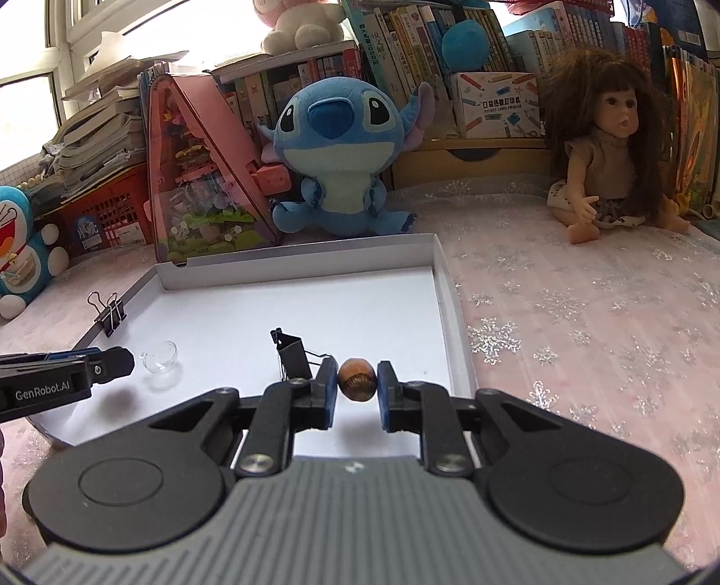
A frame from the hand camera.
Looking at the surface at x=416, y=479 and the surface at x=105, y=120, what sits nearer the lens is the surface at x=416, y=479.
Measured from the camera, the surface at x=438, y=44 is 39 cm away.
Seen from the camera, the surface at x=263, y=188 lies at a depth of 39 cm.
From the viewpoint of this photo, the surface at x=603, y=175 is 31 cm away.
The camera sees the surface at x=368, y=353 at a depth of 22 cm.
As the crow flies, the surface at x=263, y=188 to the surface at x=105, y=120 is 32 cm.
